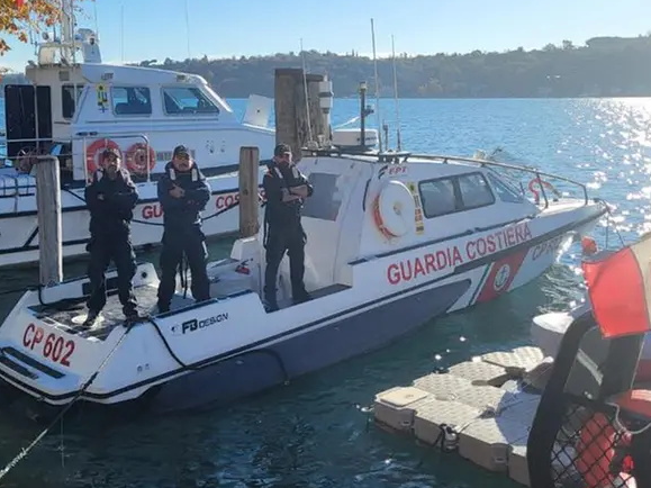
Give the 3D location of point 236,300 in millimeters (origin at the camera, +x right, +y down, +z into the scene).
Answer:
(-882, 565, 8204)

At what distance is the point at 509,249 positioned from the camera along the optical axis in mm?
11129

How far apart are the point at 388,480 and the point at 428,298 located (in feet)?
11.7

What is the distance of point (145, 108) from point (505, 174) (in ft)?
25.2

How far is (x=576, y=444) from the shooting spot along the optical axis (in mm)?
3280

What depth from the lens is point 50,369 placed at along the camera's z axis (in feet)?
25.1

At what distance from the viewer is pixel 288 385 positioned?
8.60 metres

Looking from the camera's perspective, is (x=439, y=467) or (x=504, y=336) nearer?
(x=439, y=467)

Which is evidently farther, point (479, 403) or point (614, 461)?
point (479, 403)

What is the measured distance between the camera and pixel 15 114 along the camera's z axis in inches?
651

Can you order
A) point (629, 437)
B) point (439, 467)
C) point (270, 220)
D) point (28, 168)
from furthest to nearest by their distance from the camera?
point (28, 168)
point (270, 220)
point (439, 467)
point (629, 437)

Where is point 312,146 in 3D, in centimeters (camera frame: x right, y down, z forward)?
(-18, -129, 1090)

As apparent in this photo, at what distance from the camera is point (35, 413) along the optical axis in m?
7.46

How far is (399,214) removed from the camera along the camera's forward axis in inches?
379

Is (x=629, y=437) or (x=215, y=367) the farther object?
(x=215, y=367)

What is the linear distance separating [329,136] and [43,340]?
6.25m

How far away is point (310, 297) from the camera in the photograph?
8.90 m

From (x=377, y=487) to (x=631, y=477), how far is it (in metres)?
3.81

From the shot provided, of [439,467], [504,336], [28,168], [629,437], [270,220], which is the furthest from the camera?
[28,168]

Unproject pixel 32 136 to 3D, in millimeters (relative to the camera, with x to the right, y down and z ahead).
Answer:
(-5852, -2142, 16593)

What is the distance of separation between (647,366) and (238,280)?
15.1ft

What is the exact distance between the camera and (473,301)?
10.9 meters

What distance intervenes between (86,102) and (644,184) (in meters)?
20.3
